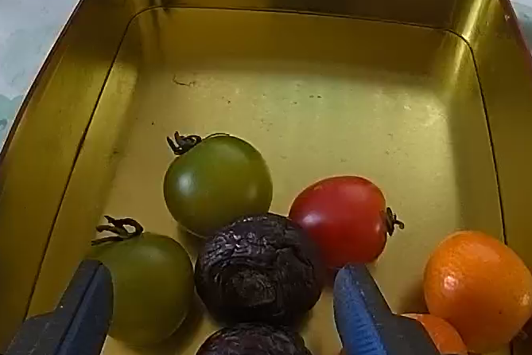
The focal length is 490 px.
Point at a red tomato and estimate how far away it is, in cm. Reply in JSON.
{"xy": [344, 213], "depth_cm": 15.0}
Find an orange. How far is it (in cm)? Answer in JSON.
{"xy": [477, 285], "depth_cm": 12.8}
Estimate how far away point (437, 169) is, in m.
0.19
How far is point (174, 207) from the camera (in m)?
0.16
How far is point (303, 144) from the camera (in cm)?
19.8
